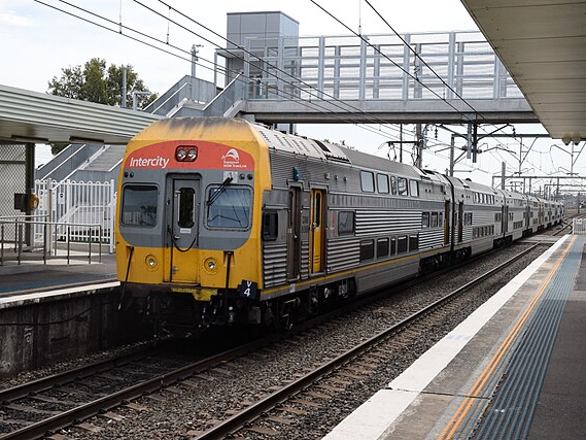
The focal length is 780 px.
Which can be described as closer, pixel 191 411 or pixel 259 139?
pixel 191 411

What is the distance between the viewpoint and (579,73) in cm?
1360

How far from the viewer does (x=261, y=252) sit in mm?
11105

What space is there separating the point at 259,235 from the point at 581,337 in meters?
5.31

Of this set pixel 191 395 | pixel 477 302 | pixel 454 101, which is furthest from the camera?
pixel 454 101

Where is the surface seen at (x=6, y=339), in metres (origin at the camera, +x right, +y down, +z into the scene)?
(-3.91, 1.63, 10.67)

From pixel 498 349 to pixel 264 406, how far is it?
157 inches

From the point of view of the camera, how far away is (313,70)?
31.4 m

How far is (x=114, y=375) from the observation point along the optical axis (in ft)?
34.7

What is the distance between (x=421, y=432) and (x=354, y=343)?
5852mm

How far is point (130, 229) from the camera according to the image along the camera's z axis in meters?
11.9

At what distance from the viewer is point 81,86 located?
185 ft

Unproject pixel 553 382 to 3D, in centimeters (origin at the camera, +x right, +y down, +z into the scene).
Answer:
(298, 186, 887)

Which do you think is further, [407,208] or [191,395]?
[407,208]

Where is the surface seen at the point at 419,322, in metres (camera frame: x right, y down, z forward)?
(2.49, 2.01, 15.31)

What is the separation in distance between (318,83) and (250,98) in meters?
3.49

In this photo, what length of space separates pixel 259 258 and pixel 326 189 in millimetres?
3011

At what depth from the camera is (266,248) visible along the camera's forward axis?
37.0ft

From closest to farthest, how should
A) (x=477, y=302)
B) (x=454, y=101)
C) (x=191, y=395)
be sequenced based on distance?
(x=191, y=395)
(x=477, y=302)
(x=454, y=101)

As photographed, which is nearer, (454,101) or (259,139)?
(259,139)

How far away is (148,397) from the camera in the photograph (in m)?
9.29

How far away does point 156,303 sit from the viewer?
11.6m

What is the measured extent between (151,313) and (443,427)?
5718 millimetres
